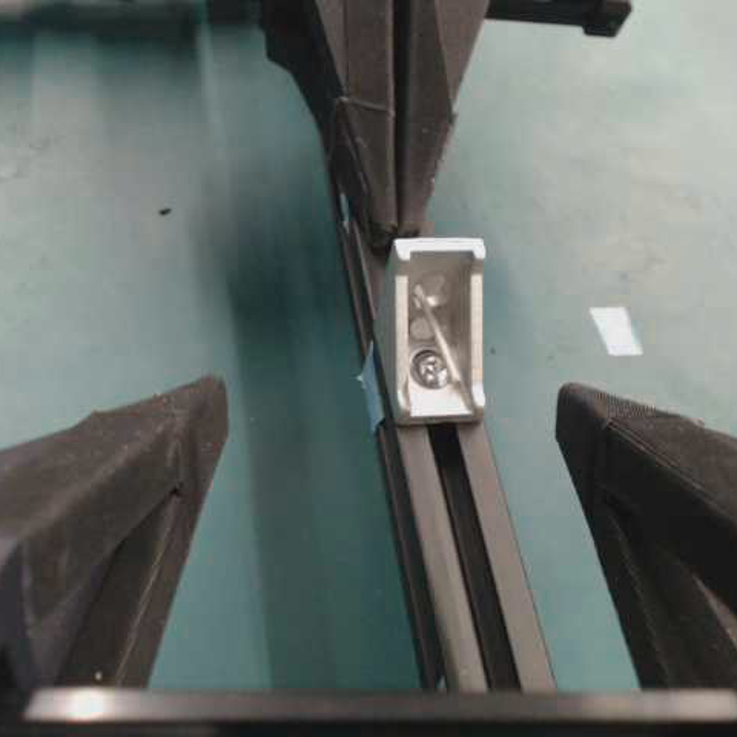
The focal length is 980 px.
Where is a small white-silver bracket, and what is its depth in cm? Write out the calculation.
Location: (432, 310)
Edge pixels: (430, 238), (430, 421)
Size in the image = 421 - 238 = 183 px
Actual size ≈ 3.7 cm
Depth = focal length · actual size / size in the image = 980 · 3.7 / 183 = 19.8 cm
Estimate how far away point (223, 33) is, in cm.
34.4
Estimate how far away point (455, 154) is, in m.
0.320
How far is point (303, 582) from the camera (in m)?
0.217
